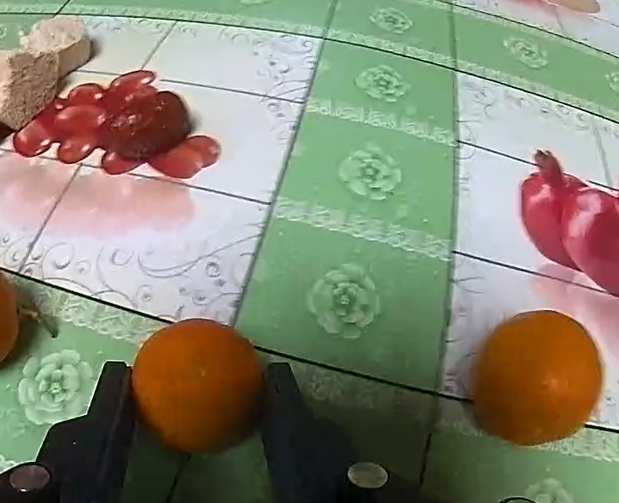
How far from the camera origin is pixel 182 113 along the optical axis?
16.6 centimetres

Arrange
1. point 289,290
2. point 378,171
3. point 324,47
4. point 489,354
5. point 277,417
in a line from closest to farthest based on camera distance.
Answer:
1. point 277,417
2. point 489,354
3. point 289,290
4. point 378,171
5. point 324,47

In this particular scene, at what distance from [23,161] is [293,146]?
9.7 cm

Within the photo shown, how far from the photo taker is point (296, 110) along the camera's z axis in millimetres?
187

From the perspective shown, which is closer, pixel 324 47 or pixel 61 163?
pixel 61 163

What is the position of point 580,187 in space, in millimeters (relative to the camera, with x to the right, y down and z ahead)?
(105, -23, 181)

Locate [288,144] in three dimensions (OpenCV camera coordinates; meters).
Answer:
(-0.007, -0.036, 0.177)

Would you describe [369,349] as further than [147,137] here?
No

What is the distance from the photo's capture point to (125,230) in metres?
0.153

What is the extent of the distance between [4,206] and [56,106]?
0.169 ft

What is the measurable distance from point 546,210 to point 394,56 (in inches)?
3.60

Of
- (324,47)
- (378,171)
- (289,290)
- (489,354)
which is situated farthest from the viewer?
(324,47)

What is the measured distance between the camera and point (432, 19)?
0.235m

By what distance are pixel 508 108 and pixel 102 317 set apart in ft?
0.566

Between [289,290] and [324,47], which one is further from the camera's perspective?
[324,47]

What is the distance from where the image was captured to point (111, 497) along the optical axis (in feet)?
0.248

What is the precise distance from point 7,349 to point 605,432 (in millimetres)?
168

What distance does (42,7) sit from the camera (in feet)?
0.749

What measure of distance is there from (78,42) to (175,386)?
0.506ft

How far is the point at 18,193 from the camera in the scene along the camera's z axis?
158mm

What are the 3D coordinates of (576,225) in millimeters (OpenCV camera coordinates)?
(97, -9, 171)

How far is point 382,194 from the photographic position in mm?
169

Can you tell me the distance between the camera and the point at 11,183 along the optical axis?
0.160 m
